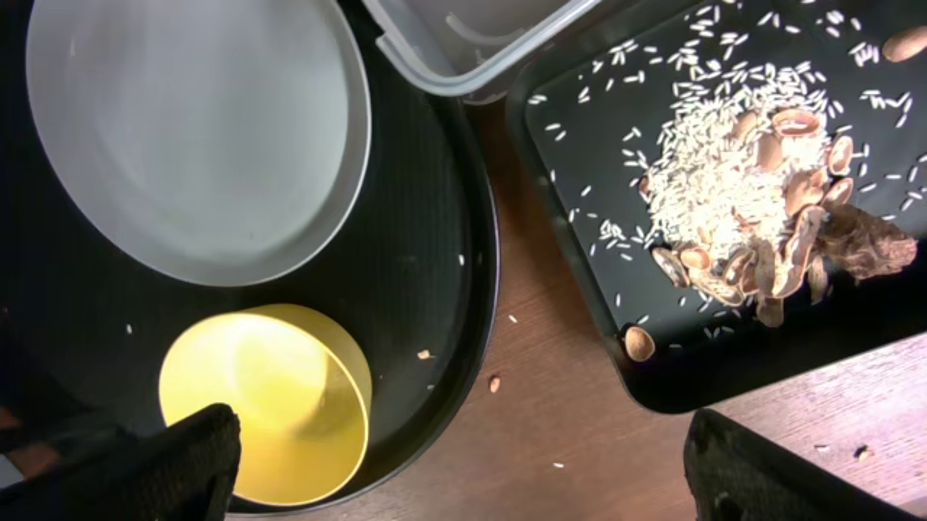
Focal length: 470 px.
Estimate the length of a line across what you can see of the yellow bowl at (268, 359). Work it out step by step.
Physical size ≈ 12.2 cm
Opposite edges: (201, 321), (352, 475)
Size in pixels = √((352 − 201)² + (475 − 321)²) = 216 px
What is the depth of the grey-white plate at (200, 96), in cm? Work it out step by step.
Physical size ≈ 18.1 cm
Opposite edges: (42, 143), (368, 143)
Size in pixels = 368 − 42 = 326 px
Distance from the camera = focal length × physical size ÷ size in pixels = 470 × 18.1 ÷ 326 = 26.1 cm
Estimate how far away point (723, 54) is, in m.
0.224
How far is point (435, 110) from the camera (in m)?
0.246
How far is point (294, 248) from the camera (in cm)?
27.6
